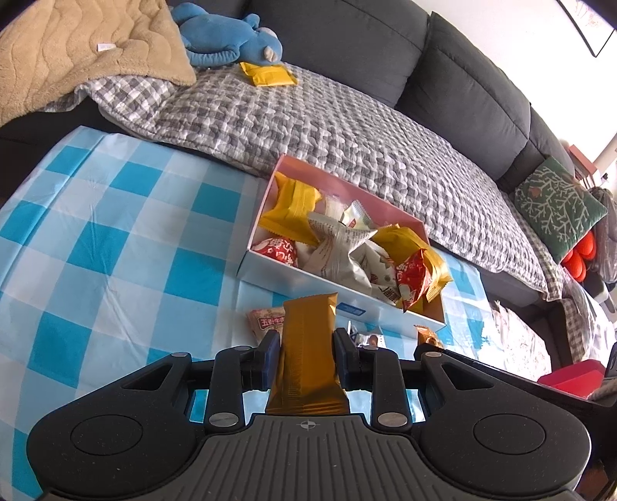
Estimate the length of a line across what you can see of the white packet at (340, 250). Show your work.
Physical size ≈ 5.8 cm
Edge pixels: (332, 281), (347, 227)
Size in the image = sqrt((347 - 332)^2 + (281 - 227)^2) = 56 px
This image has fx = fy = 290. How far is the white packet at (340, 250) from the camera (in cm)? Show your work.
Distance from the camera = focal length * physical size / size in the image = 290 * 5.8 / 56 = 30.0 cm
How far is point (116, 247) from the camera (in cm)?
24.3
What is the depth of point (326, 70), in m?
0.690
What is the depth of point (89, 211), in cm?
24.5
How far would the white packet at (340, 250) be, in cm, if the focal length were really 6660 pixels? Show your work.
Distance from the camera = focal length * physical size / size in the image = 6660 * 5.8 / 56 = 689.8 cm
